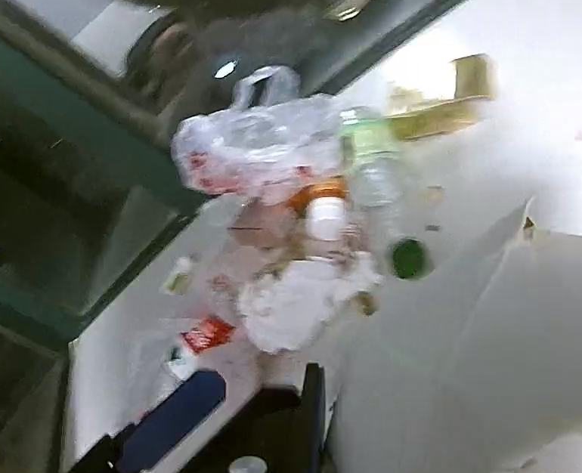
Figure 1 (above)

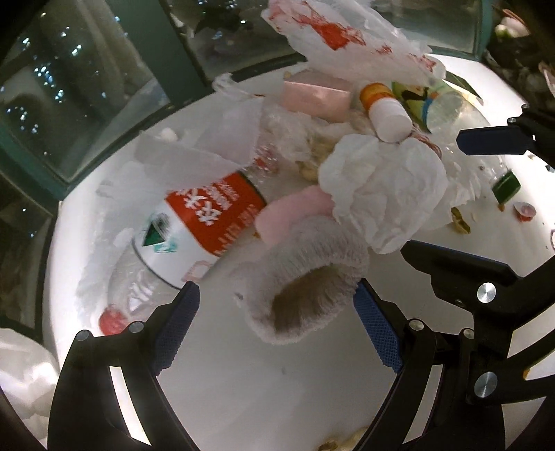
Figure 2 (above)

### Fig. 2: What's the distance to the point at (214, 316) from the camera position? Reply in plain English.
The scene depth at the point at (214, 316) is 15.4 centimetres.

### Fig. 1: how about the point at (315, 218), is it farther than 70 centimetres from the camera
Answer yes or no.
no

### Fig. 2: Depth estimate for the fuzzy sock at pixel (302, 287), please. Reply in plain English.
The scene depth at the fuzzy sock at pixel (302, 287) is 10.8 centimetres.

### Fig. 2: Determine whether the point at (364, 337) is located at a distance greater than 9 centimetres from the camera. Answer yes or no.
yes

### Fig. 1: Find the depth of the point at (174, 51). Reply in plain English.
Relative to the camera, the point at (174, 51) sits at a depth of 61.4 centimetres.

